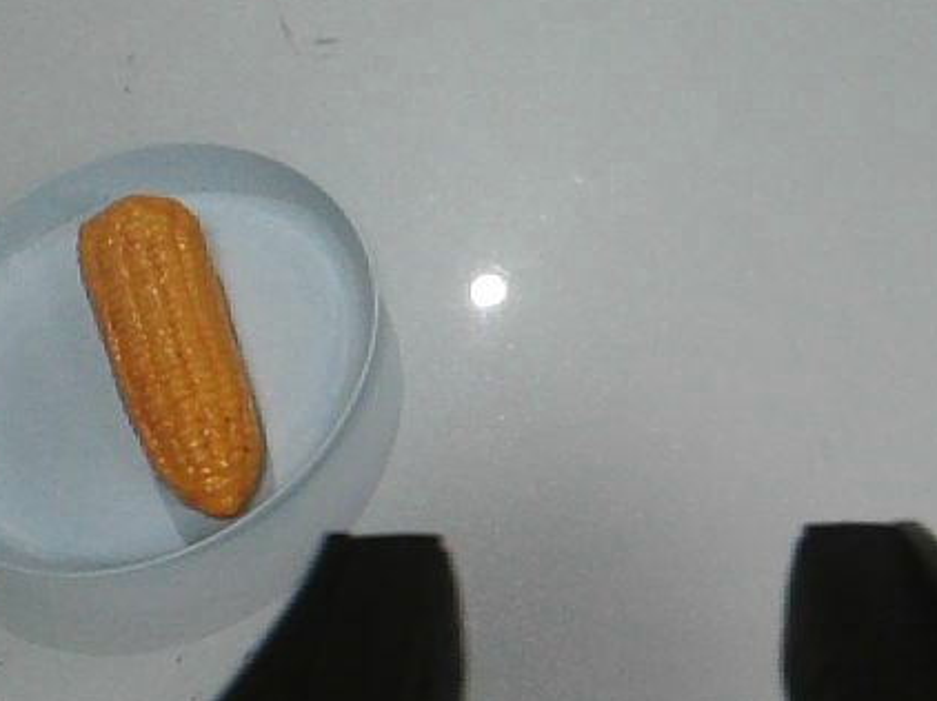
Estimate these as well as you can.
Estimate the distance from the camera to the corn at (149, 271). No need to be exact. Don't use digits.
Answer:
Forty-one centimetres
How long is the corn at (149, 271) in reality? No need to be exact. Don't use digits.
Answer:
Thirteen centimetres
